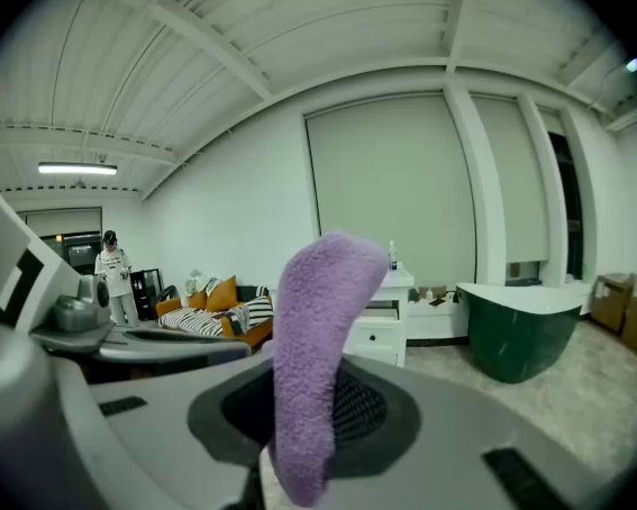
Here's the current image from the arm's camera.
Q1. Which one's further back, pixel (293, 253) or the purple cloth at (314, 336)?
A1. Looks like pixel (293, 253).

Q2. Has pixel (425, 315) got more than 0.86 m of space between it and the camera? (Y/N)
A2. Y

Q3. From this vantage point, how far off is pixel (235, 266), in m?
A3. Pixel (235, 266) sits about 1.934 m away.

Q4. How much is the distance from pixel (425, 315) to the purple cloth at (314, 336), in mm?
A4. approx 1676 mm

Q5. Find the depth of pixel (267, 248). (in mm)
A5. It's 1766 mm away.

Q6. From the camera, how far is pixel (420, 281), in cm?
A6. Somewhere near 153.5 cm.

